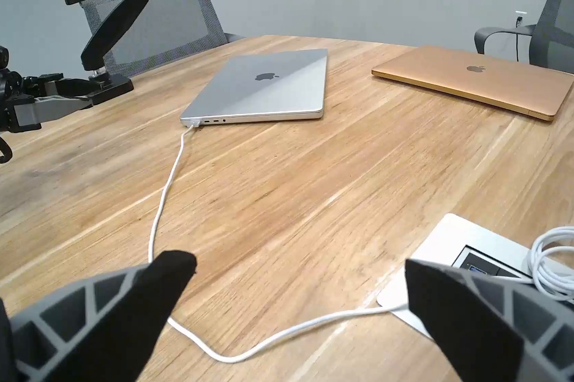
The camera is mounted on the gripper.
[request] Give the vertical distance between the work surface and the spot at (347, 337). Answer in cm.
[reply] 0.0cm
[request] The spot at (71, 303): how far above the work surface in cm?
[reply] 16.4cm
